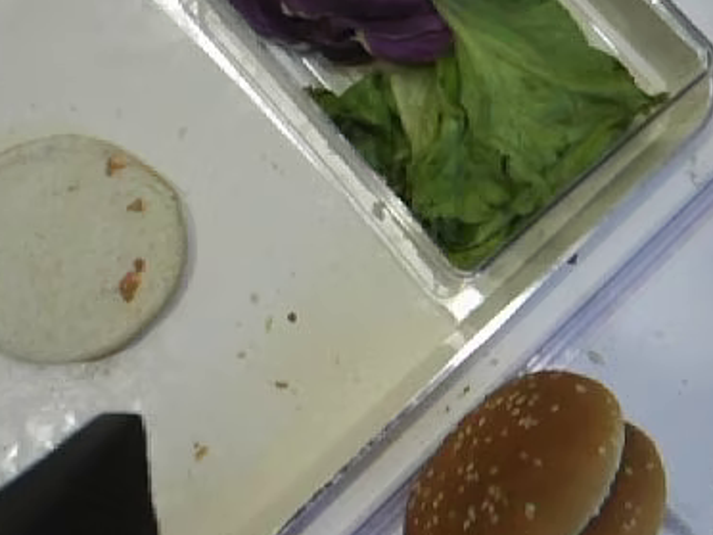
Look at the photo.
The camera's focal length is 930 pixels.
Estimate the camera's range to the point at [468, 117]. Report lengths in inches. 13.8 in
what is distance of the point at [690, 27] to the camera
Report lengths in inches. 15.1 in
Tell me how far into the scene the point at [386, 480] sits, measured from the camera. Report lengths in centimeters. 37.9 cm
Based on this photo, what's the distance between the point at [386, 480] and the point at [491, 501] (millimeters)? 100 mm
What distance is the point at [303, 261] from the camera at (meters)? 0.389 m
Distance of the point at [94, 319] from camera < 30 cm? no
